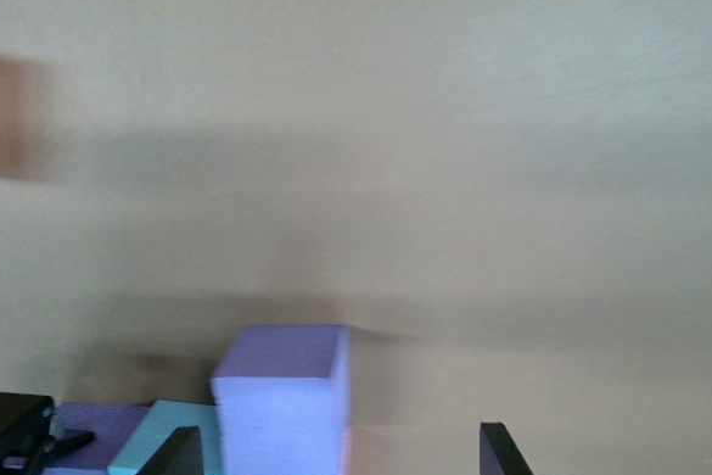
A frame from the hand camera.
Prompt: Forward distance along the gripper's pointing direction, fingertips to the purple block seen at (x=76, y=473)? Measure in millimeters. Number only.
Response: 62

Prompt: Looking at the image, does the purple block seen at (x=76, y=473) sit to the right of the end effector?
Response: No

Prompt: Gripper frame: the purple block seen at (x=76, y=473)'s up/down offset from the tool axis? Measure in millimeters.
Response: down: 52

